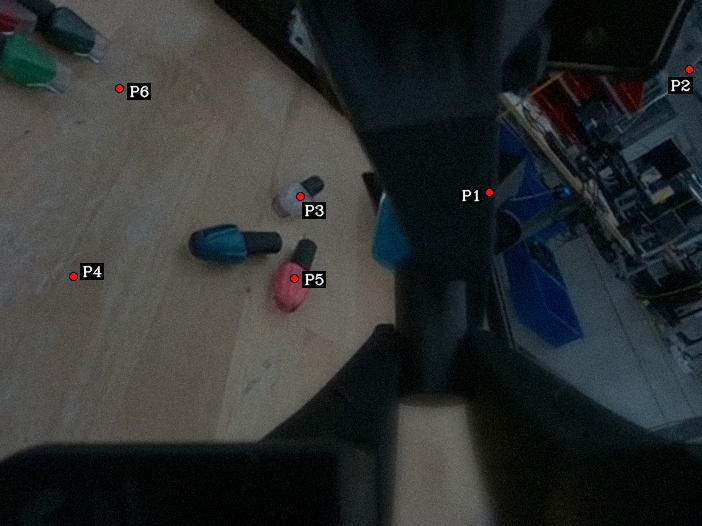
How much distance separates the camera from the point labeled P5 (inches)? 12.4
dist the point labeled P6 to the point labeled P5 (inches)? 6.6
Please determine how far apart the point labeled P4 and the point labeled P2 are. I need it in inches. 229.5
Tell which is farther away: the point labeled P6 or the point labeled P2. point labeled P2
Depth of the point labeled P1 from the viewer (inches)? 3.5
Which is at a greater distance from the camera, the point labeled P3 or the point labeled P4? point labeled P3
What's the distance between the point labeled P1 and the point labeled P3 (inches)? 11.5
